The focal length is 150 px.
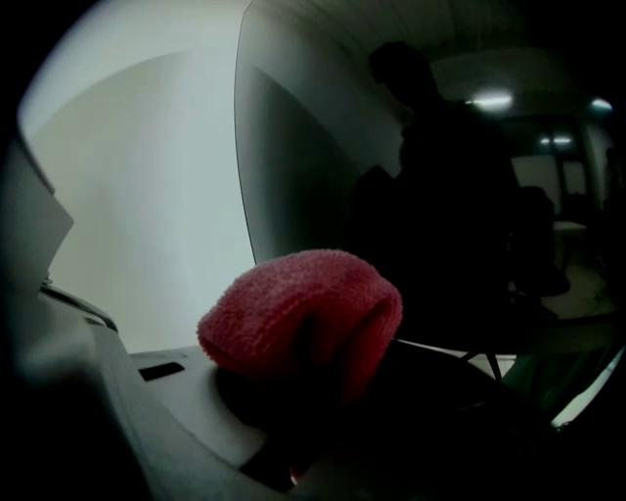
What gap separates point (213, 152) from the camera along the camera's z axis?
23.8 cm

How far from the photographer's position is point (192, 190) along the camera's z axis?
0.22m

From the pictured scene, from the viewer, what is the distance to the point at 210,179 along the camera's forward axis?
243mm

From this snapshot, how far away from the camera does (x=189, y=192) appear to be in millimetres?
219
